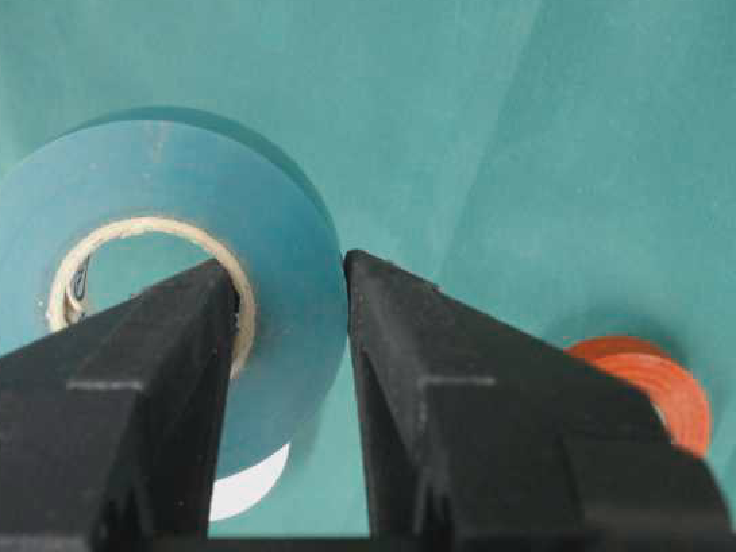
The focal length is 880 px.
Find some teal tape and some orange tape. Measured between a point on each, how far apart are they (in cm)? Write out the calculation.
Teal tape: pixel (104, 174), depth ≈ 15.1 cm
Orange tape: pixel (632, 359), depth ≈ 34.7 cm
Offset across the image ≈ 17.5 cm
Depth offset = 34.7 − 15.1 = 19.6 cm
Total distance = √(offset across the image² + depth offset²) = √(17.5² + 19.6²) = 26.3 cm
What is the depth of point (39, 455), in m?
0.079
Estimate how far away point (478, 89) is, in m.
0.324
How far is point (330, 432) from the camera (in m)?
0.371
